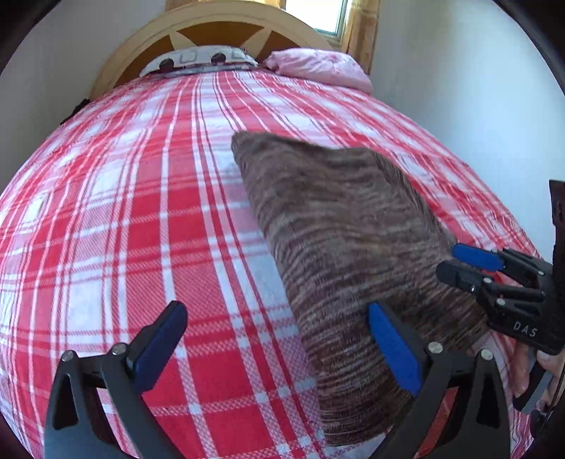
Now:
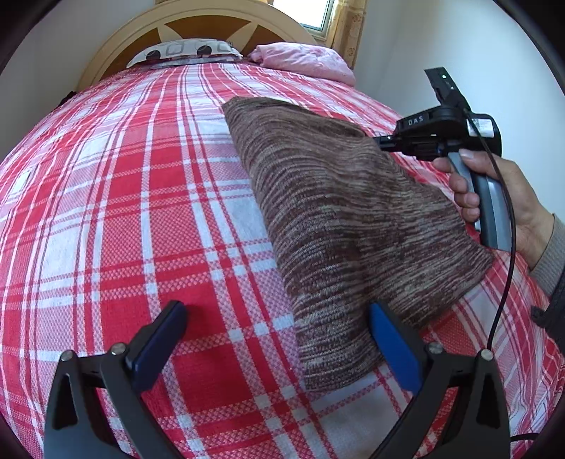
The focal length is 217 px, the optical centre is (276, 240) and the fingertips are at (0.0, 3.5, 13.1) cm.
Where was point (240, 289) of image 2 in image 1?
[265, 356]
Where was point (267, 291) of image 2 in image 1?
[290, 358]
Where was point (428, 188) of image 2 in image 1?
[445, 233]
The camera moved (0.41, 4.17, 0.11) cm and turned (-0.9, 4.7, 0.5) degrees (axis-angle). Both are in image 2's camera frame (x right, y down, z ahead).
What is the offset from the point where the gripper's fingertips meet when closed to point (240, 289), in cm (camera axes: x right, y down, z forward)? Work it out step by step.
Match in image 1: (265, 356)
Lens distortion: too large to triangulate
Estimated depth ≈ 11.8 cm
Right of the camera = (x − centre x) × depth ÷ focal length = (240 − 276) × 11.8 ÷ 217 = -2.0 cm
Down from the camera = (y − centre y) × depth ÷ focal length = (289 − 240) × 11.8 ÷ 217 = 2.7 cm
From the fingertips = (right, down, depth) − fingertips = (-2.0, 2.7, 11.8) − (0.0, 3.5, 13.1) = (-2.0, -0.8, -1.3) cm
Between the fingers? maybe
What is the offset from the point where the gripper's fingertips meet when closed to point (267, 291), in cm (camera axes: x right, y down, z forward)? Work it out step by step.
Match in image 1: (290, 358)
Lens distortion: too large to triangulate
Estimated depth ≈ 12.0 cm
Right of the camera = (x − centre x) × depth ÷ focal length = (267 − 276) × 12.0 ÷ 217 = -0.5 cm
Down from the camera = (y − centre y) × depth ÷ focal length = (291 − 240) × 12.0 ÷ 217 = 2.8 cm
From the fingertips = (right, down, depth) − fingertips = (-0.5, 2.8, 12.0) − (0.0, 3.5, 13.1) = (-0.5, -0.7, -1.1) cm
Between the fingers? yes
